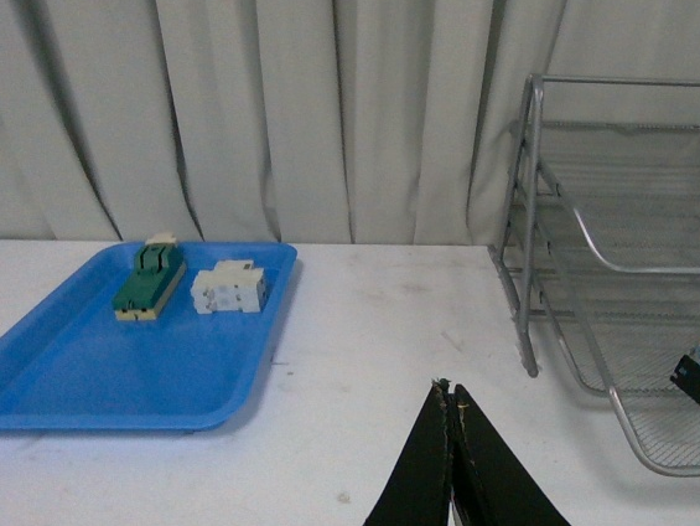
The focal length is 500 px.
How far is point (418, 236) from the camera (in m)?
0.719
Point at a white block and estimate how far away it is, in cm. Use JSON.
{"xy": [227, 288], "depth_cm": 55.7}
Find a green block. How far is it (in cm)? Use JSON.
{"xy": [149, 283], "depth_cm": 57.6}
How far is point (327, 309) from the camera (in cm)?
59.3
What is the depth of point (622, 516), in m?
0.364
